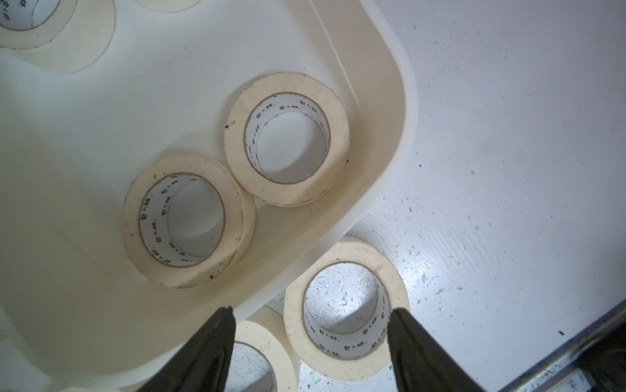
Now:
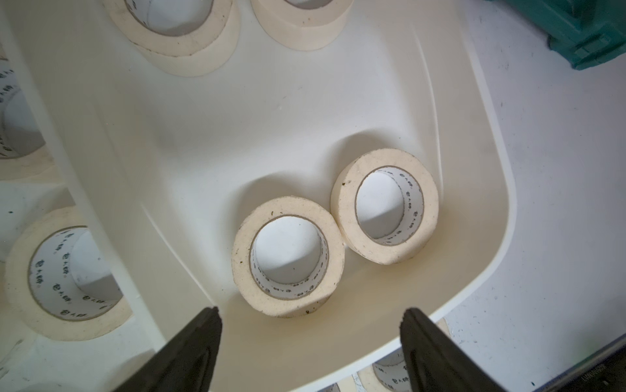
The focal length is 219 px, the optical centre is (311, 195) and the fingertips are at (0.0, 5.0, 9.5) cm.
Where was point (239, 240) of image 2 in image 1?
[126, 212]
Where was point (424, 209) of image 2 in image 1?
[330, 131]
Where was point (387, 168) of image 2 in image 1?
[280, 98]
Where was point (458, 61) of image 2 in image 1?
out of view
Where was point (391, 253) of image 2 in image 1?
[298, 191]
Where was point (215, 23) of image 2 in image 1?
[68, 4]
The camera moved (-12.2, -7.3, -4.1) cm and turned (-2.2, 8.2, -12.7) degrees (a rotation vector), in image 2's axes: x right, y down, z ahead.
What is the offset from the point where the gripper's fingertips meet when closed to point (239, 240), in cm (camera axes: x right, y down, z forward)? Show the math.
In image 1: (126, 212)
Lens distortion: small
Corrected for the turn = (126, 212) rotated by (2.2, -8.2, 12.7) degrees = (66, 154)
Parallax in x = 66 − 239 = -173 px
Pixels from centre = 66 − 311 = -245 px
Depth = (focal length × move right − pixels from centre × move ahead) / parallax = (219 × (-12.2) − (-245) × (-4.1)) / (-173) = (-2671.8 − 1004.5) / (-173) = -3676.3 / (-173) = 21.3 cm
Right of the camera ≈ -7.0 cm
Down from the camera ≈ 4.1 cm
From the fingertips = (right, down, depth) − fingertips = (-7.0, 4.1, 21.3) − (0.0, 5.0, 9.5) = (-7.0, -0.9, 11.8) cm
Between the fingers? no
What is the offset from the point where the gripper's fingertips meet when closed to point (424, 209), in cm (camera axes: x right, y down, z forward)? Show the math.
In image 1: (330, 131)
Lens distortion: small
Corrected for the turn = (330, 131) rotated by (2.2, -8.2, 12.7) degrees = (314, 125)
Parallax in x = 314 − 424 = -110 px
Pixels from centre = 314 − 311 = 3 px
Depth = (focal length × move right − pixels from centre × move ahead) / parallax = (219 × (-12.2) − 3 × (-4.1)) / (-110) = (-2671.8 − (-12.3)) / (-110) = -2659.5 / (-110) = 24.2 cm
Right of the camera = (x − centre x) × depth / focal length = (424 − 311) × 24.2 / 219 = 12.5 cm
Down from the camera = (y − centre y) × depth / focal length = (209 − 195) × 24.2 / 219 = 1.5 cm
From the fingertips = (right, down, depth) − fingertips = (12.5, 1.5, 24.2) − (0.0, 5.0, 9.5) = (12.5, -3.5, 14.7) cm
Between the fingers? no
